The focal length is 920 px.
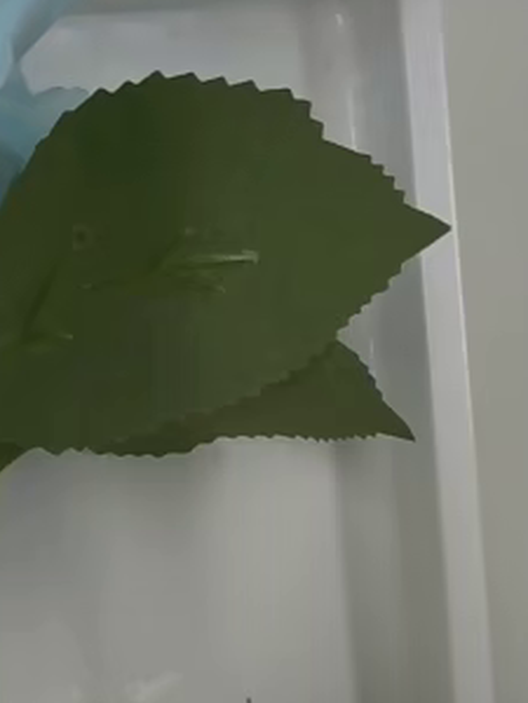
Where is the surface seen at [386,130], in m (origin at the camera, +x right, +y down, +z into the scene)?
(0.035, -0.064, 0.285)

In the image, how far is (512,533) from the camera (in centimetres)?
31.2

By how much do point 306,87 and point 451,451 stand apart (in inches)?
4.71

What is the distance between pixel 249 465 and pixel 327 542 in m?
0.04

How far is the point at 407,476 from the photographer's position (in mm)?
285

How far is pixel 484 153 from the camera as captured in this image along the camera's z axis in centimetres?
31.9

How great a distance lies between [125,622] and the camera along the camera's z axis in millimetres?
277

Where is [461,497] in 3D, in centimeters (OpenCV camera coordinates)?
(5.6, 4.2, 26.6)

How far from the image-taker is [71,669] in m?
0.27

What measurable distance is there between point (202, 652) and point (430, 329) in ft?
0.40

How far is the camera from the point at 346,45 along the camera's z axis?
0.980 feet

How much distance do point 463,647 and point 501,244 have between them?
133 mm

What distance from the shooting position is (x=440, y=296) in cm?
26.9

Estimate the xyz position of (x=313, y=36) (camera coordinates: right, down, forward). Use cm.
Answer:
(1.4, -9.4, 29.7)

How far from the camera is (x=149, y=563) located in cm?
28.0

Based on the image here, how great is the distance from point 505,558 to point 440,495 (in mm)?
61

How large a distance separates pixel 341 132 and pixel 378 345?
67 mm

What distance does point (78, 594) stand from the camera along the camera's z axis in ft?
0.90
